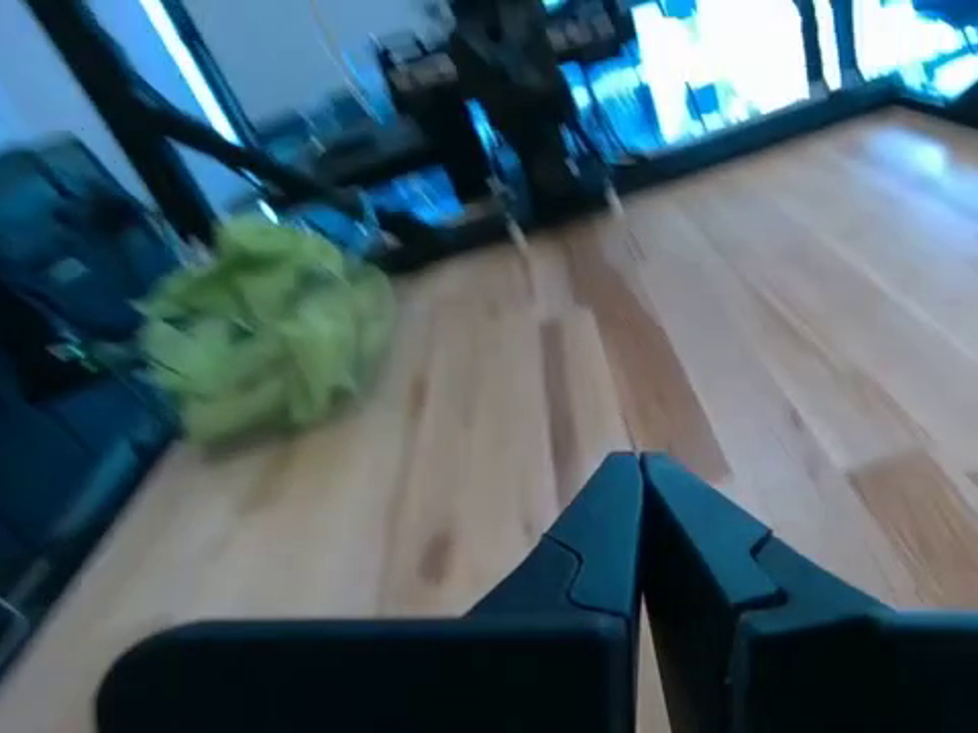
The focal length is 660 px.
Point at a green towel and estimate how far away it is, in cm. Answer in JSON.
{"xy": [269, 324], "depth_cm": 47.5}
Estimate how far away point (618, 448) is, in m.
0.361
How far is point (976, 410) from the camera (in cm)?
30.3
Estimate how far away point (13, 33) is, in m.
2.760
